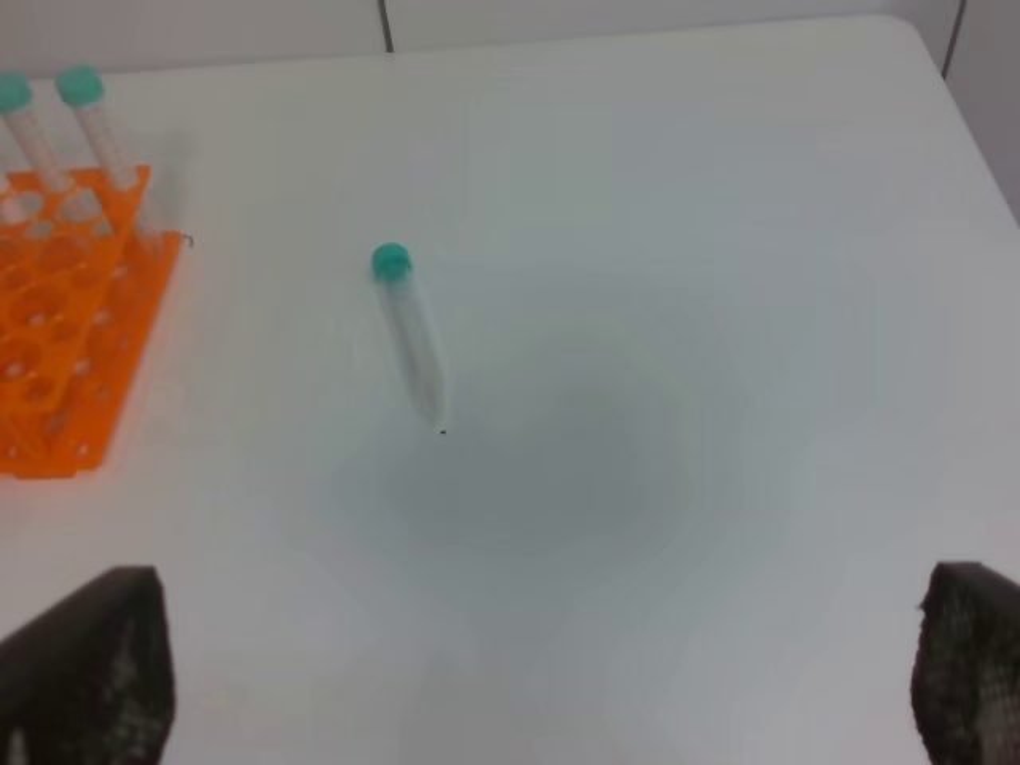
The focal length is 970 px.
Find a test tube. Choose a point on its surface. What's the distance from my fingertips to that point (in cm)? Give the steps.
Where the fingertips would meet: at (533, 625), depth ≈ 12.0 cm
Test tube: at (391, 262), depth ≈ 52.0 cm
Ahead = object depth - fingertip depth = 52.0 - 12.0 = 40.0 cm
Right of the fingertips ≈ -6.8 cm
Down from the fingertips ≈ -9.5 cm
Total distance = sqrt(ahead^2 + right^2 + down^2) = sqrt(40.0^2 + (-6.8)^2 + (-9.5)^2) = 41.7 cm
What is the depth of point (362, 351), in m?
0.509
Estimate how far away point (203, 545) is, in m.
0.437
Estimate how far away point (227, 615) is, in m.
0.414
